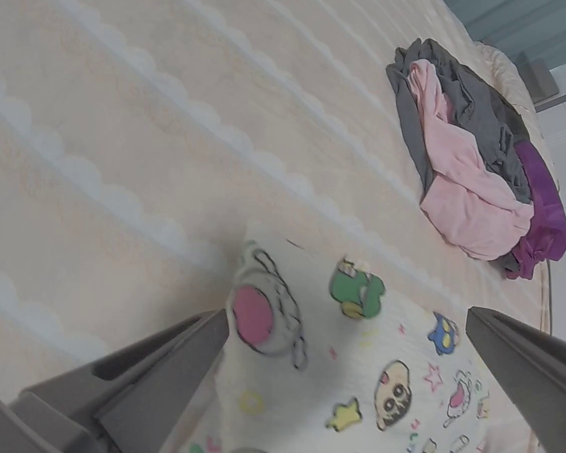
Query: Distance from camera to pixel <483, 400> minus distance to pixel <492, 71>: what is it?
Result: -46.0 centimeters
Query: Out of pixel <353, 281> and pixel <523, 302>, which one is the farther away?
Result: pixel <523, 302>
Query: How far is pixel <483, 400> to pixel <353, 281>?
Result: 23.3 centimeters
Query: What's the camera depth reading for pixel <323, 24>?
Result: 24.3 centimeters
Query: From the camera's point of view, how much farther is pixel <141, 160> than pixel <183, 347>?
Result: 7.0 centimeters
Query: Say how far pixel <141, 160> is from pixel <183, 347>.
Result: 11.4 centimeters
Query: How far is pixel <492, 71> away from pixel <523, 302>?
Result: 84.7 centimeters
